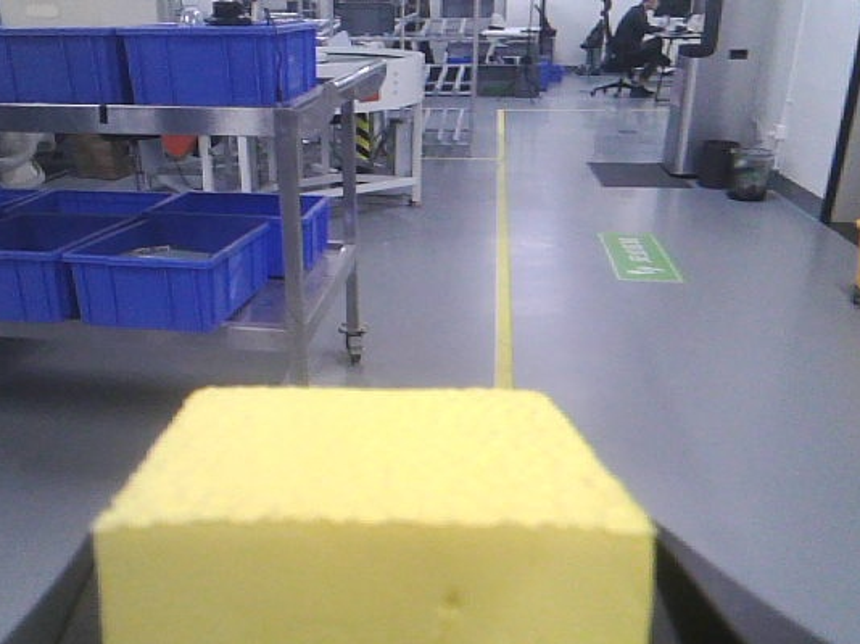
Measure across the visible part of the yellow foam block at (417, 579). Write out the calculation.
Real size: about 5.2 cm
Edges: (95, 579), (654, 579)
Size in the image = 654 - 95 = 559 px
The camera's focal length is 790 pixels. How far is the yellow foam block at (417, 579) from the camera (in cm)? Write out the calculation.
Distance from the camera = focal length * real size / size in the image = 790 * 5.2 / 559 = 7.3 cm
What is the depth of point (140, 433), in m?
2.095
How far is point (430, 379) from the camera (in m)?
2.401
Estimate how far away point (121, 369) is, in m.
2.460
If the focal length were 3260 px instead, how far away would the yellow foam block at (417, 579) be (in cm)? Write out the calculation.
Distance from the camera = focal length * real size / size in the image = 3260 * 5.2 / 559 = 30.3 cm
